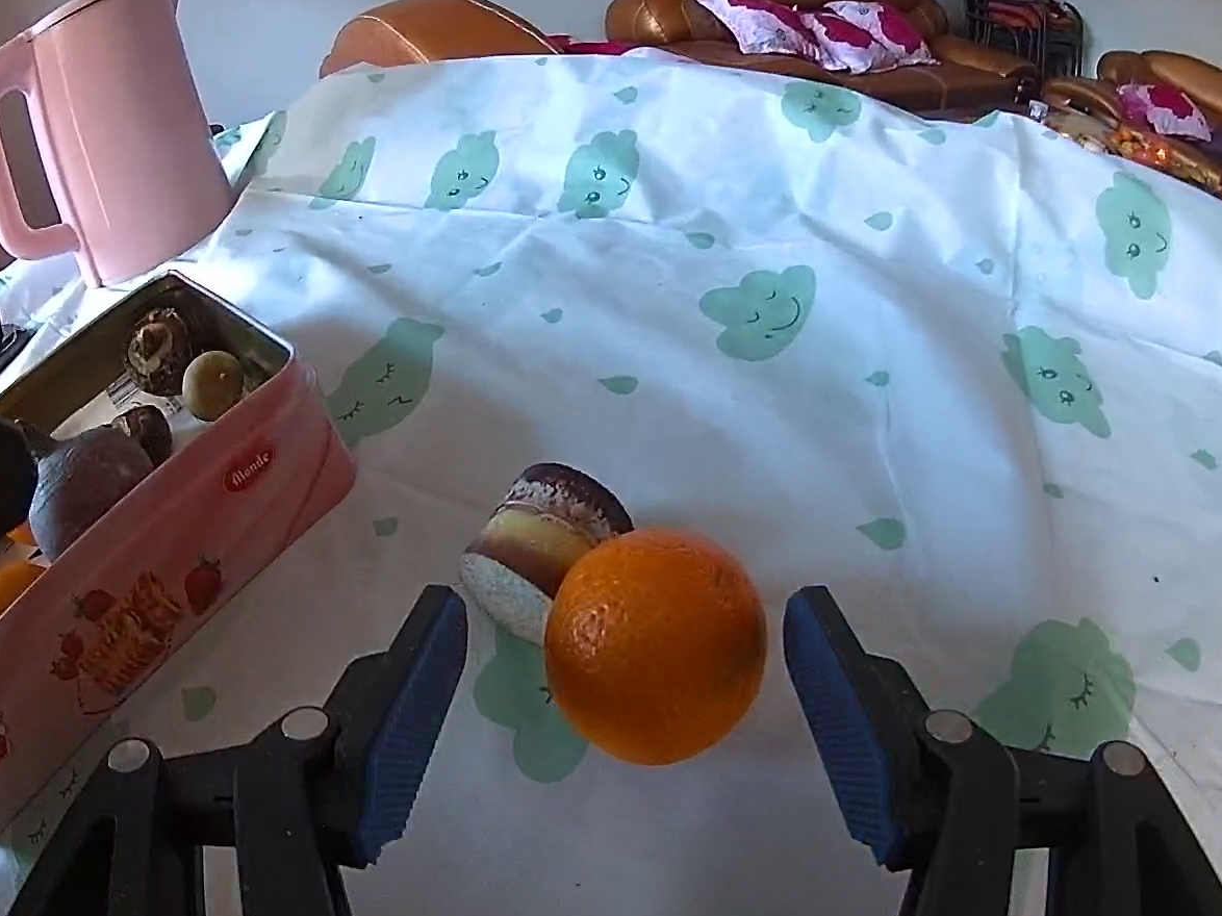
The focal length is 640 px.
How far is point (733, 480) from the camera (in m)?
0.184
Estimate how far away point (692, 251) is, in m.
0.285
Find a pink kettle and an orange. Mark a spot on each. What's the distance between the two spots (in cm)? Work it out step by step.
Pink kettle: pixel (159, 169), depth ≈ 33.0 cm
Orange: pixel (657, 619), depth ≈ 10.8 cm
Difference across the image ≈ 39.2 cm
Depth difference = 33.0 − 10.8 = 22.2 cm
Distance = √(difference across the image² + depth difference²) = √(39.2² + 22.2²) = 45.0 cm
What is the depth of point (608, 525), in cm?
14.2
